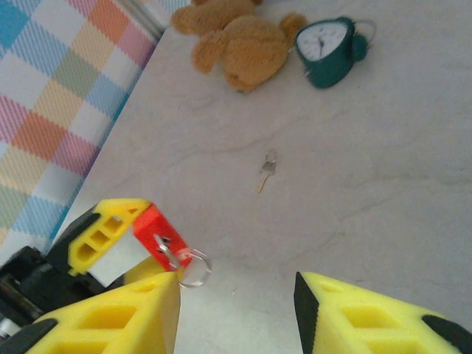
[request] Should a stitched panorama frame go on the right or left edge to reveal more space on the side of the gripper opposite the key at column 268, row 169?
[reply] left
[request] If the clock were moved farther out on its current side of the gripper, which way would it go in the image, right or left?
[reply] right
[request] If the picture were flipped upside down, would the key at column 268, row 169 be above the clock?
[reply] yes
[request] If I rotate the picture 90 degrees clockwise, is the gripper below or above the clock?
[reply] above
